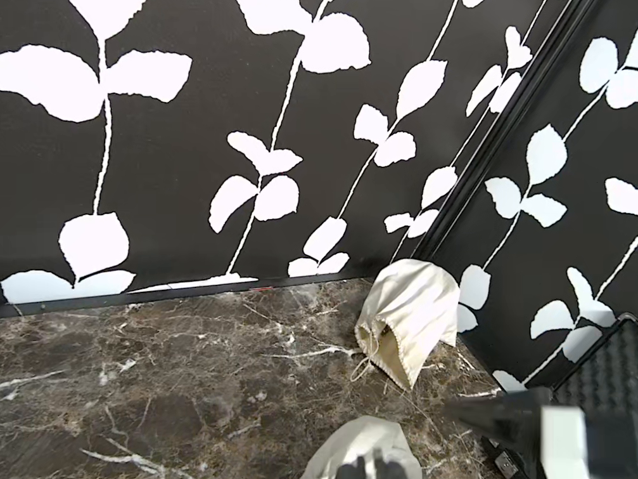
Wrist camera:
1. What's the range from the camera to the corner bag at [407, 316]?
683 mm
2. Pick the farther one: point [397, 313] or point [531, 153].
point [531, 153]
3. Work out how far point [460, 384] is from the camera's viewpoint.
729 mm
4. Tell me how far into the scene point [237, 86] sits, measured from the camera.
515 mm
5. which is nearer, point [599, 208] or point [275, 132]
point [275, 132]
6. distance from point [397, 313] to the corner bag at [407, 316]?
24 mm
